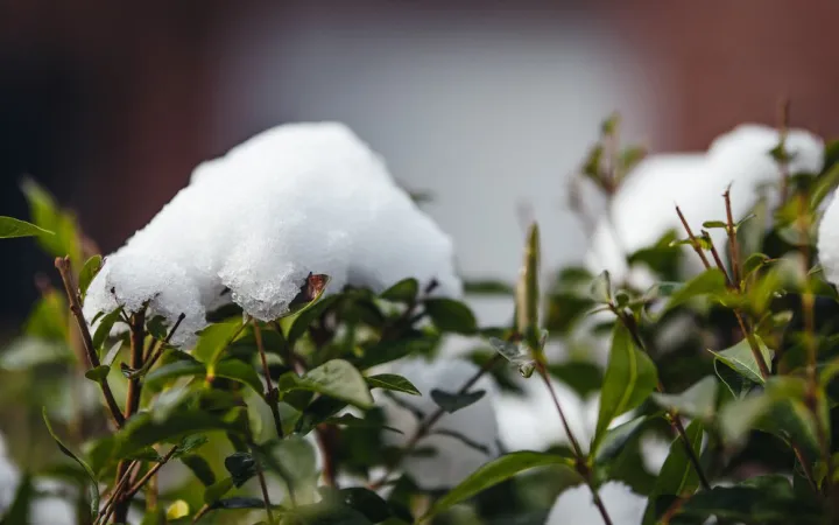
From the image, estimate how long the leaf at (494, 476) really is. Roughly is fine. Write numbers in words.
five centimetres
